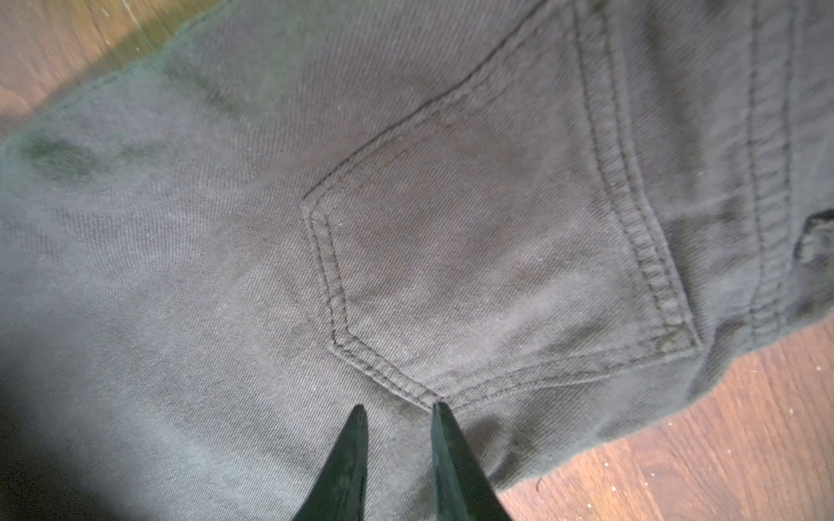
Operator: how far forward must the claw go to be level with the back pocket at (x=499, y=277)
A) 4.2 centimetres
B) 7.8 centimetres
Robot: A
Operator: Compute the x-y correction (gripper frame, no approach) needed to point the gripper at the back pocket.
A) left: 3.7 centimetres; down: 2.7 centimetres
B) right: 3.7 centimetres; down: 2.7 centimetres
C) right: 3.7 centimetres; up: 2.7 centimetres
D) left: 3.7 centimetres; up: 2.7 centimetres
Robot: C
